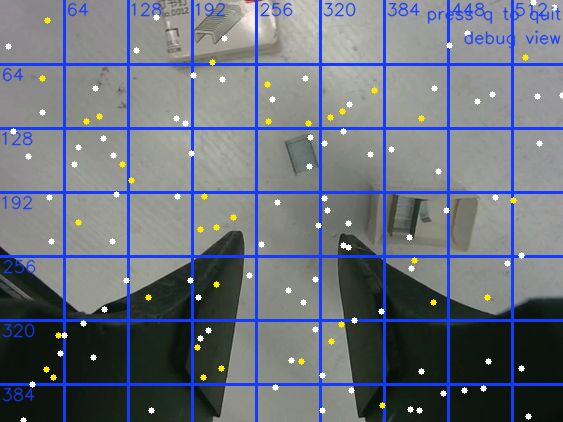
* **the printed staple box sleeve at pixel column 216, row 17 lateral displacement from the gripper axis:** left by 1.3 in
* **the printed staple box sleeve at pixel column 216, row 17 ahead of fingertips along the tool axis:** 3.1 in
